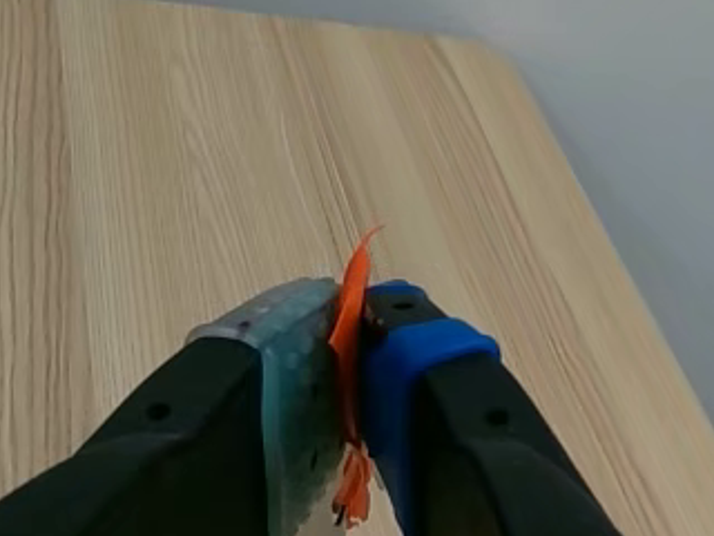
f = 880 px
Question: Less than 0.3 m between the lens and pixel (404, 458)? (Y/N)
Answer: Y

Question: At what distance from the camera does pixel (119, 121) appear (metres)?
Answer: 0.608 m

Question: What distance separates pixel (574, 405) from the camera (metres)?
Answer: 0.559 m

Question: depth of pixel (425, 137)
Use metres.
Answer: 0.697 m

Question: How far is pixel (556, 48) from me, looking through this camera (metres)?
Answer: 0.794 m

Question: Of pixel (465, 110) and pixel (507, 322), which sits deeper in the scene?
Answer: pixel (465, 110)

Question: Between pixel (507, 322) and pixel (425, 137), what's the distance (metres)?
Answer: 0.183 m

